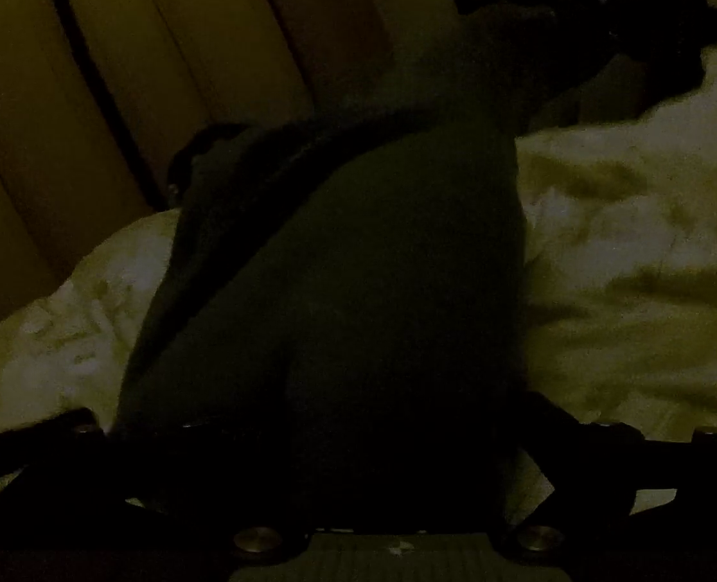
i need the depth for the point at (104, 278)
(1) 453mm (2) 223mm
1
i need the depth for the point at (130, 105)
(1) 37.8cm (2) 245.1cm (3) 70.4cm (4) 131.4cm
4
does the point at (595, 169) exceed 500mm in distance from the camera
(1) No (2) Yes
1
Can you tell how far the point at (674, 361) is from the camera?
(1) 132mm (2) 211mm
2
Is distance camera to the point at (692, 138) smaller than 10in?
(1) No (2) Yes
1
